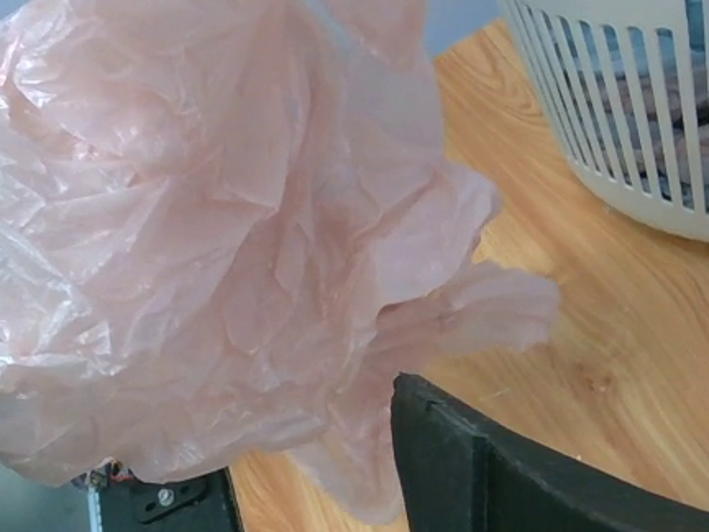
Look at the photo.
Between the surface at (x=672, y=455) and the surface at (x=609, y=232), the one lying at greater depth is the surface at (x=609, y=232).
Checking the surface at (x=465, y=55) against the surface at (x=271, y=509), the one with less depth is the surface at (x=271, y=509).
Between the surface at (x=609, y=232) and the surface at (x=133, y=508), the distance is 43.8 centimetres.
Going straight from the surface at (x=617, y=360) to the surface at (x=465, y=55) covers 38.4 centimetres.
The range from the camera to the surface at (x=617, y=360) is 51.3 centimetres.
